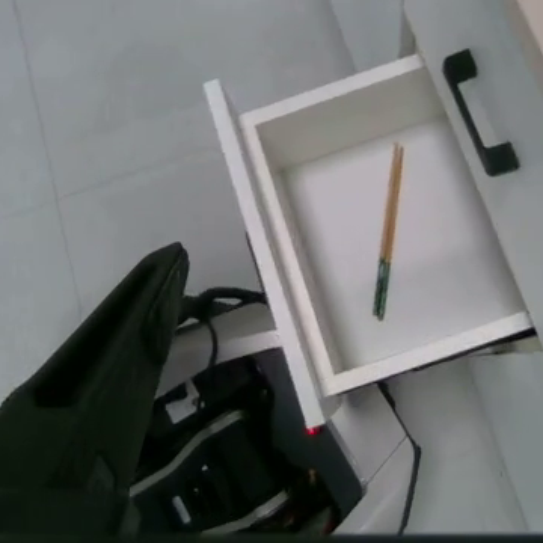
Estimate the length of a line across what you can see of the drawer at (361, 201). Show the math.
True size ≈ 32.2 cm
Edge pixels: (324, 88), (417, 367)
Size in the image = √((417 − 324)² + (367 − 88)²) = 294 px
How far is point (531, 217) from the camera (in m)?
0.36
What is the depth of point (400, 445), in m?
0.74
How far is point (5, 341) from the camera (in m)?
1.14
